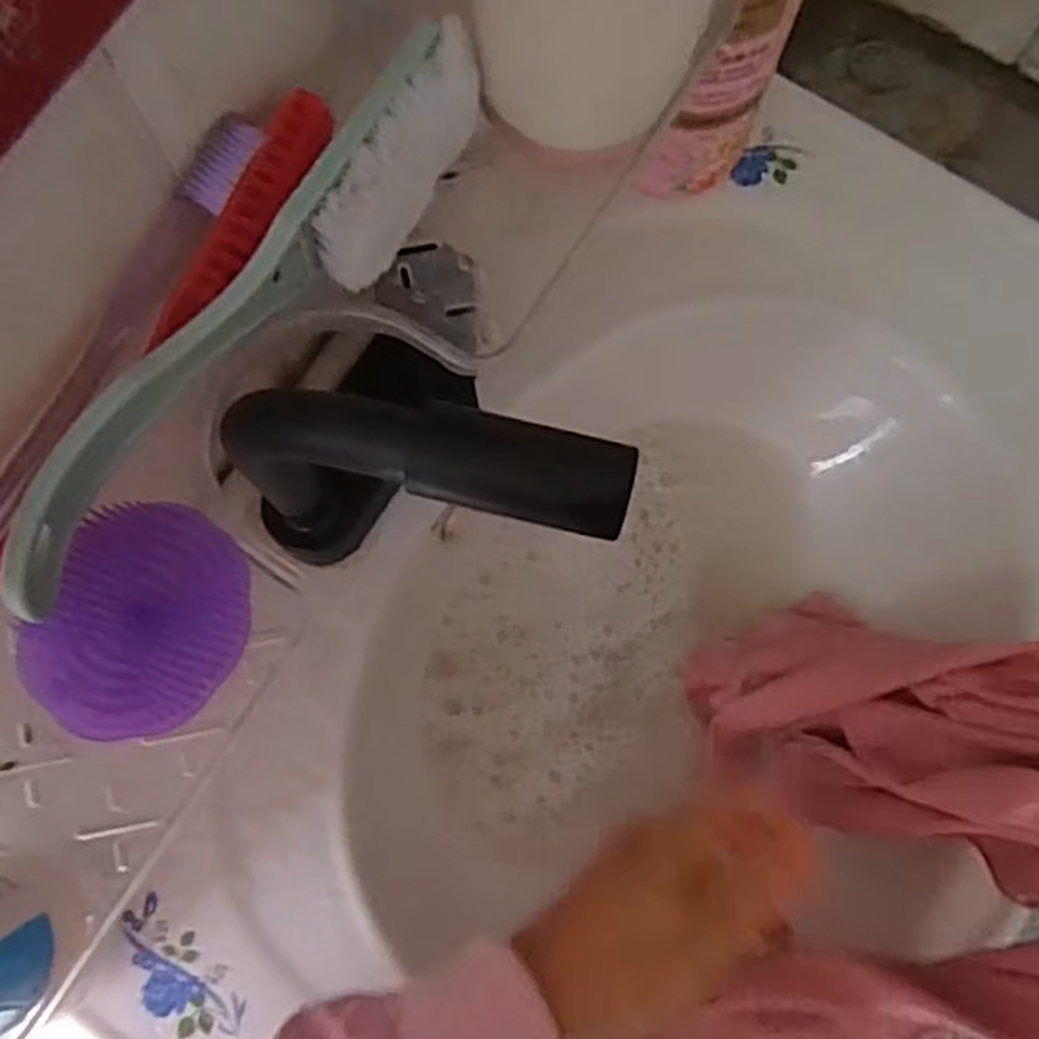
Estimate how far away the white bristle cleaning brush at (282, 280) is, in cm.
29.3
